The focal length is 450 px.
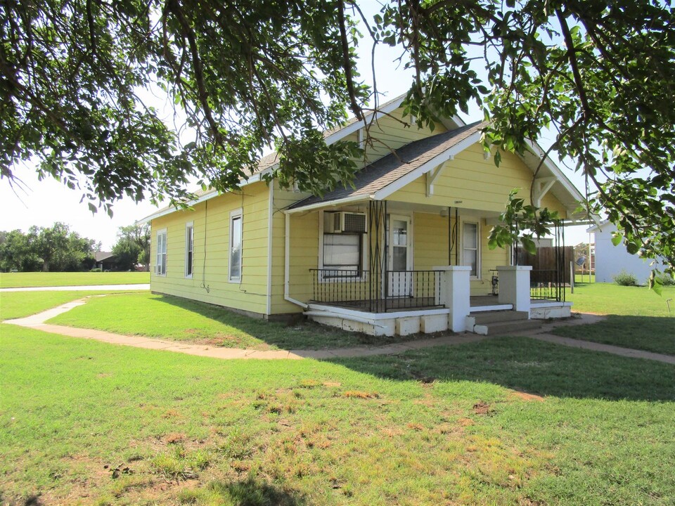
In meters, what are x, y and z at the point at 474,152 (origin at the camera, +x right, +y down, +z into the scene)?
(3.28, -2.40, 10.84)

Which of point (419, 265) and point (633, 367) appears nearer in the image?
point (633, 367)

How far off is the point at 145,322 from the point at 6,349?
11.5 feet

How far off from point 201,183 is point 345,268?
594 centimetres

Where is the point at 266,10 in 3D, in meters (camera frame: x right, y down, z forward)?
(-0.65, -2.20, 4.09)

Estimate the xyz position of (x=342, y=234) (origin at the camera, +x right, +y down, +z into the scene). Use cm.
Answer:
(14, -48, 1162)

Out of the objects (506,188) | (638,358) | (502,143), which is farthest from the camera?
(506,188)

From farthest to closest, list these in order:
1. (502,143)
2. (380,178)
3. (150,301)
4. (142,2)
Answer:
(150,301), (380,178), (142,2), (502,143)

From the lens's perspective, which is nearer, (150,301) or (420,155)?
(420,155)

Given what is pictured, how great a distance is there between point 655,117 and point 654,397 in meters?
3.99

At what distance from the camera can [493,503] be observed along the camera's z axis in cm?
307

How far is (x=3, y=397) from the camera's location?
5.13 m

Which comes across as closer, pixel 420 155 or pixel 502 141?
pixel 502 141

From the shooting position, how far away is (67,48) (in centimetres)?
604

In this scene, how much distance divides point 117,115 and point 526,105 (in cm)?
518

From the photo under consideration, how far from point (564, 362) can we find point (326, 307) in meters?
5.02

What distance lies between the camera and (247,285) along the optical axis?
11961 millimetres

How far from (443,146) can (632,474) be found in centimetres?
789

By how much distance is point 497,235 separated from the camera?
2.71 meters

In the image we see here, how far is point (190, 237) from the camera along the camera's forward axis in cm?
1659

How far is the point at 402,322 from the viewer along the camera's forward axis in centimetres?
950

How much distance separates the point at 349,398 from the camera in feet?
17.2

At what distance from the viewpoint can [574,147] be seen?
326 centimetres
